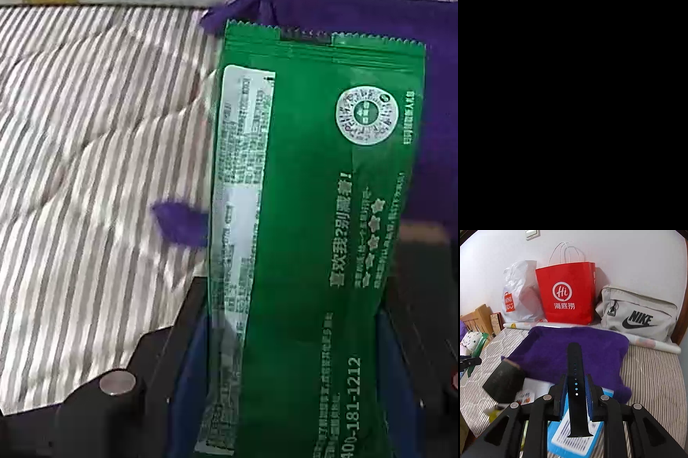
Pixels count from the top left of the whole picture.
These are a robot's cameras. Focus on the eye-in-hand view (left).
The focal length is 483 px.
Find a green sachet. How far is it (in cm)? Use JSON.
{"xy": [309, 252], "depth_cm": 10.4}
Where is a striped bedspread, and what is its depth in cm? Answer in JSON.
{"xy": [3, 189], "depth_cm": 26.0}
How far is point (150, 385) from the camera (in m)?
0.077
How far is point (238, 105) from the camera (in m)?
0.101
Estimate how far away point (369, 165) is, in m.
0.103
